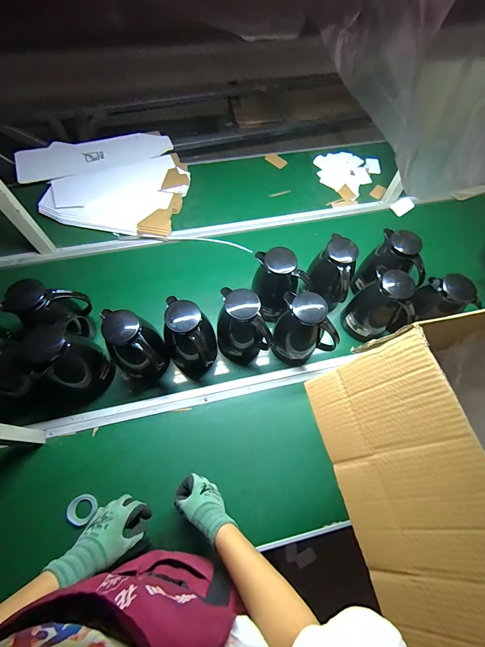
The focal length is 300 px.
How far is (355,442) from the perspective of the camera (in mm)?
468

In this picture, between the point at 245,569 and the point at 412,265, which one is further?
the point at 412,265

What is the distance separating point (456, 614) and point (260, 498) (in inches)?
16.16

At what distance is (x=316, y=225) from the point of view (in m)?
1.039

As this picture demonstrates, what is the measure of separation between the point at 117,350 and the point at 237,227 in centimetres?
61.1

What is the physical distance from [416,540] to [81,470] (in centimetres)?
69.6

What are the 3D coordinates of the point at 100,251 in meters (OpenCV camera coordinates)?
(-0.466, -0.236, 0.969)

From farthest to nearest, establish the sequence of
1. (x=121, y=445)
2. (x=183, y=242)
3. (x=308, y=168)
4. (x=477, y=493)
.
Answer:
(x=308, y=168)
(x=183, y=242)
(x=121, y=445)
(x=477, y=493)

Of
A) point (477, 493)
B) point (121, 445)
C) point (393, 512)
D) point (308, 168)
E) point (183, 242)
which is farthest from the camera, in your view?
point (308, 168)

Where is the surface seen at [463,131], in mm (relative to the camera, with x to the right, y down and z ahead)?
(144, -125, 192)

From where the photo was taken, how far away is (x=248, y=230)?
1.038 metres

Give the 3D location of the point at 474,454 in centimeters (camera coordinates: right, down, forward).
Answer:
(27.4, 15.4, 34.8)

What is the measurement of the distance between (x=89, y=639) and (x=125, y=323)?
47.8 centimetres

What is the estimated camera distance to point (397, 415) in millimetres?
418

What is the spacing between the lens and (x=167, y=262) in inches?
39.77

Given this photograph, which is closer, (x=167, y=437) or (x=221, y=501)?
(x=221, y=501)

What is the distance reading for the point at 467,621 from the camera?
34.2 centimetres

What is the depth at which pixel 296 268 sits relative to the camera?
2.375 ft

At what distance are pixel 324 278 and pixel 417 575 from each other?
2.041 ft

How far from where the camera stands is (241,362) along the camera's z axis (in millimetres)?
803

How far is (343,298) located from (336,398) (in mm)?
336

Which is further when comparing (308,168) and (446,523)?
(308,168)

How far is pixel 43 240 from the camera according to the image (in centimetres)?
92.3
